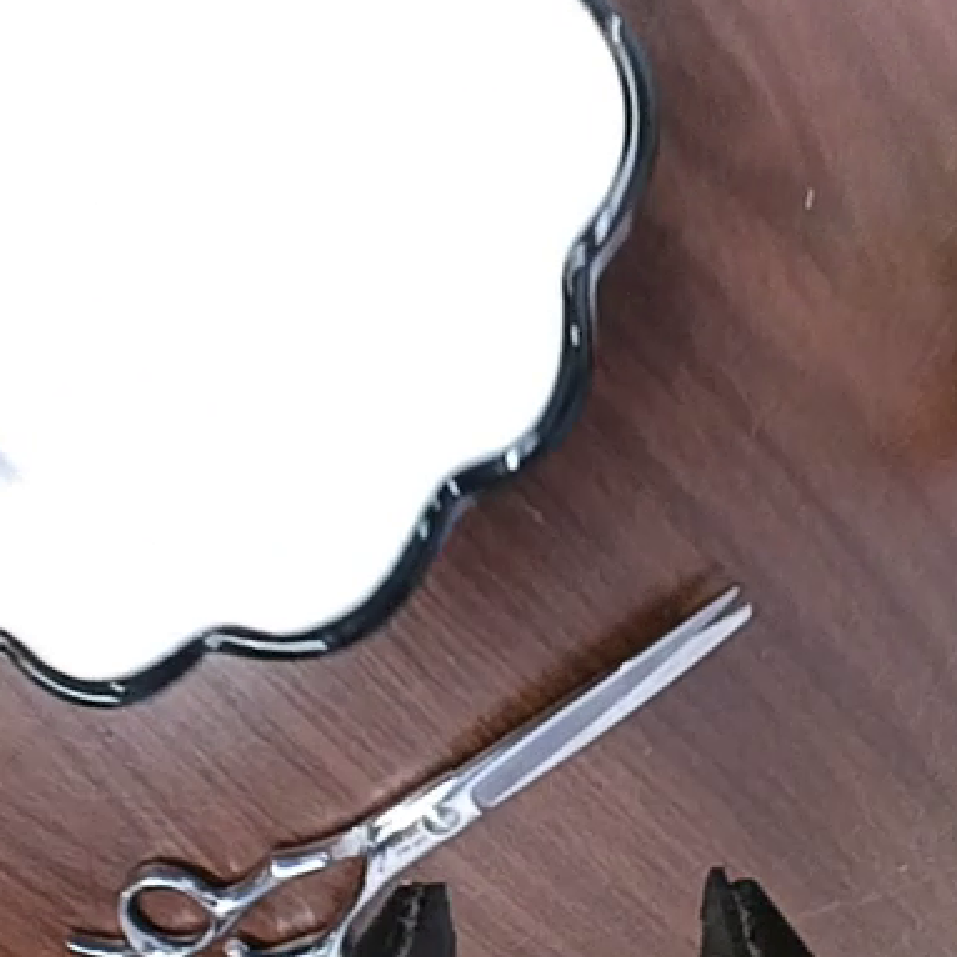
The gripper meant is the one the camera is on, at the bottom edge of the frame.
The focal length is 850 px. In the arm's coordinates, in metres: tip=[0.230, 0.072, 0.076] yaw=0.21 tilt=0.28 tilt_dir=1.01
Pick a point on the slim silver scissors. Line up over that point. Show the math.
Slim silver scissors: pixel (433, 815)
Where the gripper would land: (506, 685)
Offset right in the picture: about -0.016 m
Offset up in the picture: about -0.029 m
Picture right, in the arm's axes = (cos(yaw), sin(yaw)) = (cos(0.21), sin(0.21)) = (0.978, 0.208)
Picture up, in the arm's axes = (-sin(yaw), cos(yaw)) = (-0.208, 0.978)
Move = offset right * picture right + offset up * picture up = -0.016 * (0.978, 0.208) + (-0.029) * (-0.208, 0.978) = (-0.010, -0.032) m
Goal = tip + move = (0.230, 0.072) + (-0.010, -0.032) = (0.220, 0.040) m
Length of the move = sqrt((-0.010)^2 + (-0.032)^2) = 0.034 m
Lined up to begin with (within 0.02 m)? 0.034 >= 0.02, so no
